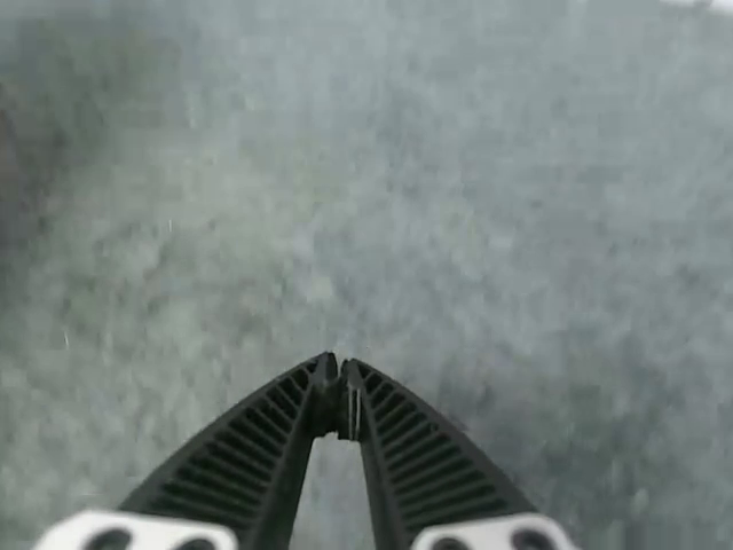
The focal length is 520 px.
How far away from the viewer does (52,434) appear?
7.55 inches

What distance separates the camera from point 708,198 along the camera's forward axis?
0.253m

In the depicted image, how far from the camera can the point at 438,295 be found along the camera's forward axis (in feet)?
0.735

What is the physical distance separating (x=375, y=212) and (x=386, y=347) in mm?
66

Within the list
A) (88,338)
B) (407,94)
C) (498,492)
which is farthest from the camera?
(407,94)

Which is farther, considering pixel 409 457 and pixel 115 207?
pixel 115 207

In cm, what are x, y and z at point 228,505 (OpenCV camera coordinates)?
(-2.1, 3.7, 8.2)

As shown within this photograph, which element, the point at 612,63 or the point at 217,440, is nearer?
the point at 217,440

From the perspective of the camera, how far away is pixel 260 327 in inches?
8.45

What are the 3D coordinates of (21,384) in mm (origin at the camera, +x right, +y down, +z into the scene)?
(-130, 44, 200)

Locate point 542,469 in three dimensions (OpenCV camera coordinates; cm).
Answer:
(6.7, 7.4, 19.4)

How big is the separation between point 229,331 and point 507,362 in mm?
114

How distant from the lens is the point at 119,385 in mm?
202

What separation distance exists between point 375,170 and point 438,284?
67 millimetres

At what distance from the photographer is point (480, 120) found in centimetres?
27.1

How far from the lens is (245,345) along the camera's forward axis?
0.211 metres

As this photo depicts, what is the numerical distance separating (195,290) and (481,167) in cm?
14.7

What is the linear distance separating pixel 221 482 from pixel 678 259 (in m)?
0.228

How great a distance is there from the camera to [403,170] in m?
0.254

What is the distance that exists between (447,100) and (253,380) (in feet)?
0.577

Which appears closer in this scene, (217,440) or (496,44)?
(217,440)

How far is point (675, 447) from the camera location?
0.654ft

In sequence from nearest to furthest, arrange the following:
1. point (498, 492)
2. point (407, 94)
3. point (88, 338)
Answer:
point (498, 492) < point (88, 338) < point (407, 94)
